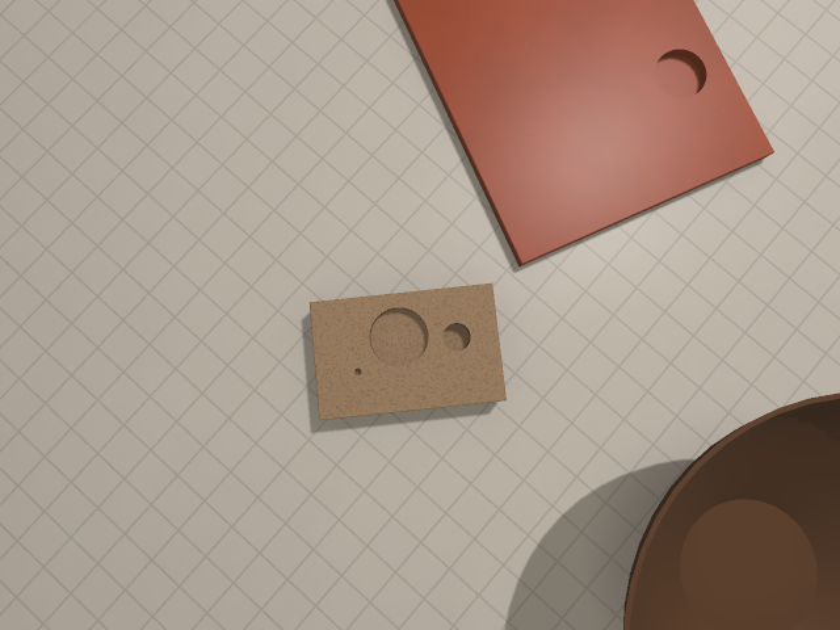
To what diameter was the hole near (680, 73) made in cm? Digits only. 3.3
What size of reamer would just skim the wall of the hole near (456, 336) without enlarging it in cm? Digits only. 1.6
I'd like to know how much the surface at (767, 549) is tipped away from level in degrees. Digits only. 0
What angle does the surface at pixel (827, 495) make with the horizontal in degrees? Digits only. 45
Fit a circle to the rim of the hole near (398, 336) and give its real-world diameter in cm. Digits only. 3.4
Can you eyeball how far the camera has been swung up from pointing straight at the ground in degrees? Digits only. 5
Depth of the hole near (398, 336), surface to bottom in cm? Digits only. 0.6
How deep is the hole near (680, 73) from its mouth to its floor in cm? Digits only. 0.6
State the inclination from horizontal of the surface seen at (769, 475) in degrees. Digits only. 45
